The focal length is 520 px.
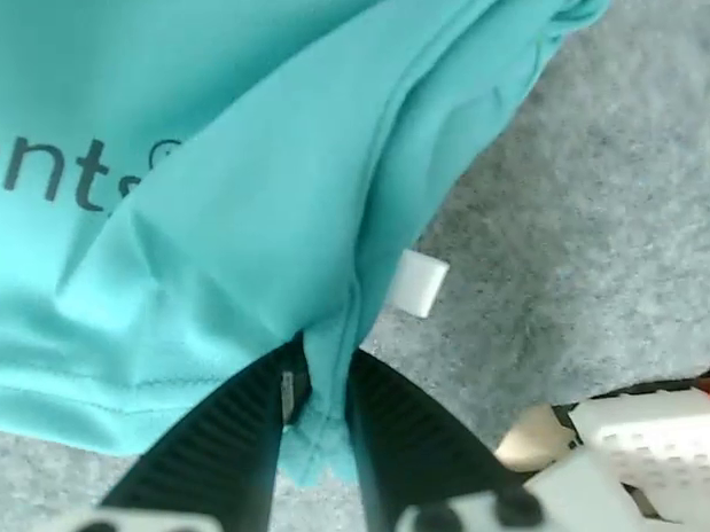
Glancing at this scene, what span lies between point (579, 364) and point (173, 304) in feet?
0.48

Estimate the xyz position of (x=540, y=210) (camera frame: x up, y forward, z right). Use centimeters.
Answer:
(1.8, 16.5, 5.9)

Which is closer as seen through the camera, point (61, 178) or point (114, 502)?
point (114, 502)

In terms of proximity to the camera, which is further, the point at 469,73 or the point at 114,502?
the point at 469,73

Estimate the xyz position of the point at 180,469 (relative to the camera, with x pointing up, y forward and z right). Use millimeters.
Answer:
(-34, 87, -29)

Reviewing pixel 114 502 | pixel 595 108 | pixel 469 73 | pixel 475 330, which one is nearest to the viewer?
pixel 114 502

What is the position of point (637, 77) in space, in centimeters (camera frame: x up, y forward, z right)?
(5.3, 14.9, 8.0)

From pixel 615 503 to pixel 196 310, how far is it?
0.16m

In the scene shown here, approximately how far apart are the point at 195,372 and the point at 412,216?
0.263 feet

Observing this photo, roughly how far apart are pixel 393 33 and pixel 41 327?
0.413 feet

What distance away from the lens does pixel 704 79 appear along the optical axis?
0.15 meters

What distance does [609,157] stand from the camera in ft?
0.52

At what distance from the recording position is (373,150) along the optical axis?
0.13 metres

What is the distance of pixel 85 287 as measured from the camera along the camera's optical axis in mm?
143

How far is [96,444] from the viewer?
0.17 m

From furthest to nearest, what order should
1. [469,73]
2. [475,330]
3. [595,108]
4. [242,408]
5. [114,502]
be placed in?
[475,330] → [595,108] → [469,73] → [242,408] → [114,502]

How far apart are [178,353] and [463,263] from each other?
0.09 m

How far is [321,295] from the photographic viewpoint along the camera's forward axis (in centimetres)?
14.2

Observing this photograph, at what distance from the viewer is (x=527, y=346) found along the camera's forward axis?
0.19m

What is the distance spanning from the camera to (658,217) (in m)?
0.17

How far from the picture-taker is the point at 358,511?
219 mm

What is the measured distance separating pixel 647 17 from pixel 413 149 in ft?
0.24

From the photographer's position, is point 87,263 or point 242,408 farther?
point 87,263
